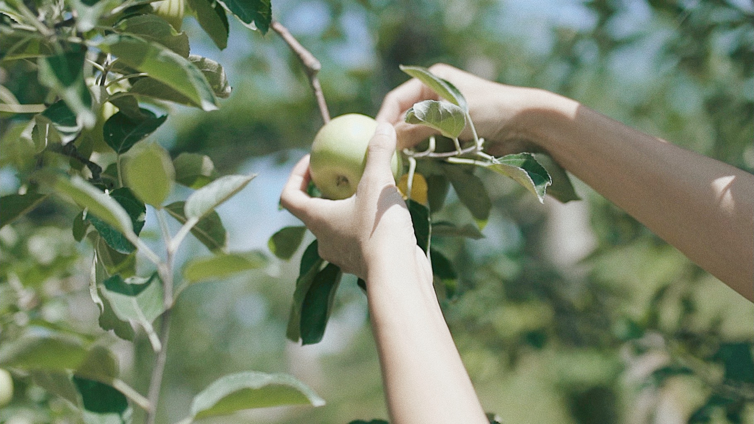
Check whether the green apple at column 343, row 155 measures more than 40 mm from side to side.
Yes.
